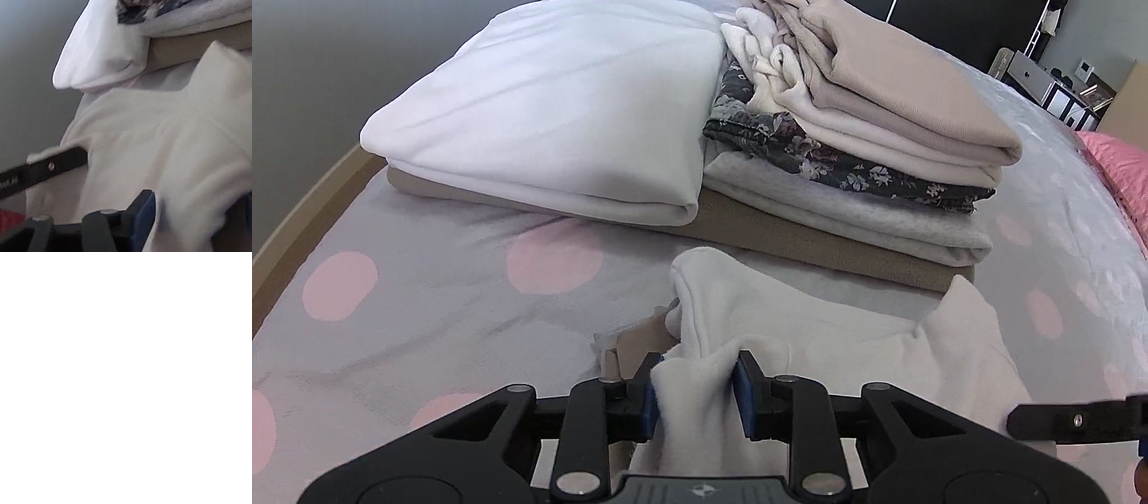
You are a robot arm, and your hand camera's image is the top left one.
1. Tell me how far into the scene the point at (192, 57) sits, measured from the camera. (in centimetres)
It's about 34.5 centimetres away.
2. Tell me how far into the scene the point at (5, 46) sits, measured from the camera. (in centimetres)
It's about 129.0 centimetres away.
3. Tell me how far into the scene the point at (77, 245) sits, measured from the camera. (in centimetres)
It's about 9.2 centimetres away.
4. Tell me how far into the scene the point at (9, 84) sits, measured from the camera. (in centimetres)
It's about 131.8 centimetres away.
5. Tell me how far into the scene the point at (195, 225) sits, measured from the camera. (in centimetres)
It's about 13.2 centimetres away.
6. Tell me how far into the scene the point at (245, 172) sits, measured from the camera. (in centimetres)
It's about 13.2 centimetres away.
